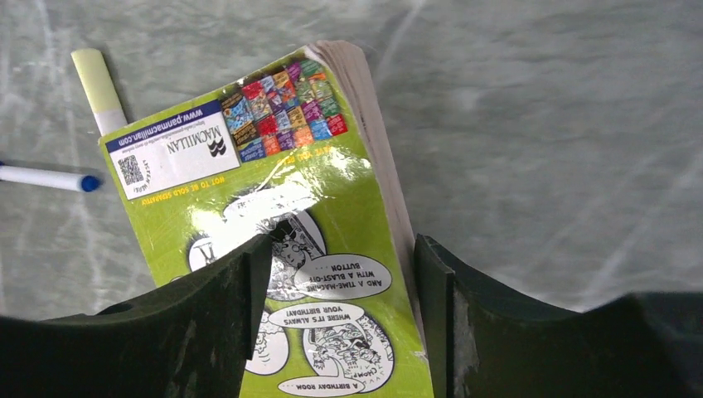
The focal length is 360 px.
Suppose the green booklet gets nudged to the right in the picture; would it end up more centred?
A: yes
B: no

A

If this image were split down the middle into two tiles, which tile would lack the green booklet, right or left?
A: right
B: left

A

